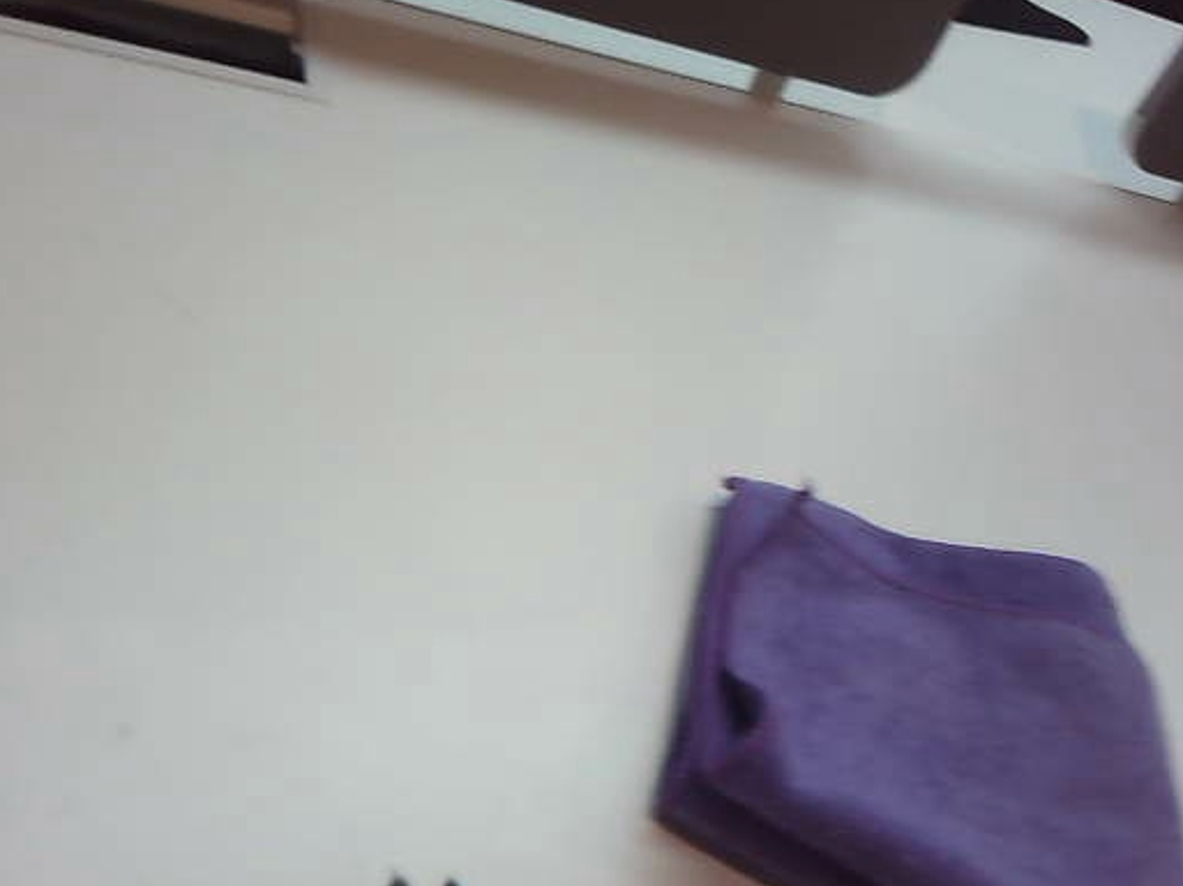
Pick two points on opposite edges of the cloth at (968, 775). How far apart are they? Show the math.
Actual span ≈ 14.6 cm
Opposite edges: (682, 702), (1180, 830)
Apparent span = √((1180 − 682)² + (830 − 702)²) = 514 px
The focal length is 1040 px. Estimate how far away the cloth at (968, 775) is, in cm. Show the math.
Depth = focal length × actual span / apparent span = 1040 × 14.6 / 514 = 29.5 cm
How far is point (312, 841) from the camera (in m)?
0.239
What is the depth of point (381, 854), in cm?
24.2
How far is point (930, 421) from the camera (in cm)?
46.7
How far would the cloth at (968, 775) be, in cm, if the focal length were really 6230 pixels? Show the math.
Depth = focal length × actual span / apparent span = 6230 × 14.6 / 514 = 177.0 cm
